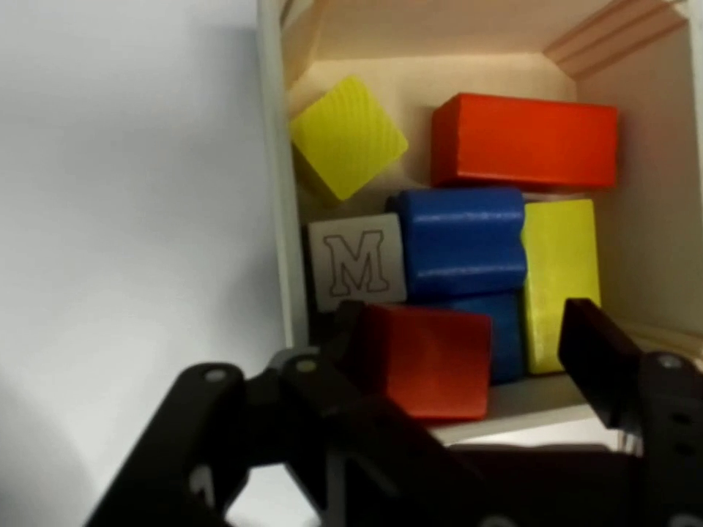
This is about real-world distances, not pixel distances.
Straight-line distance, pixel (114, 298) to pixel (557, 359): 0.157m.
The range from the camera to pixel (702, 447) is 0.087m.
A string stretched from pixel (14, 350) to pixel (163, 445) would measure 0.124m.
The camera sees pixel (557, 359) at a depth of 0.186m.
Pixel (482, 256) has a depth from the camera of 0.180m.
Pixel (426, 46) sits 0.196m from the camera.
